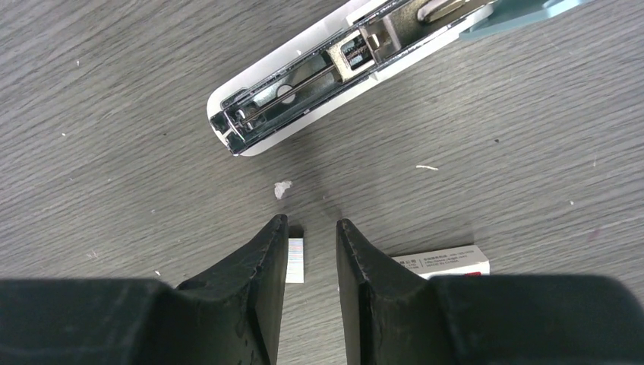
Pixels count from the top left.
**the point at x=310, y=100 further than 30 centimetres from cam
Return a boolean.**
false

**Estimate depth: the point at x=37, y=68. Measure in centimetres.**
13.1 centimetres

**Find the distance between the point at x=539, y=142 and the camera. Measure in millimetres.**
138 millimetres

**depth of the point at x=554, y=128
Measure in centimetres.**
13.6 centimetres

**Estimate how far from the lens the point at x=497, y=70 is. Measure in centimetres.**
12.7 centimetres

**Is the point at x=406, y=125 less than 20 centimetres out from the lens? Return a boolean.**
true

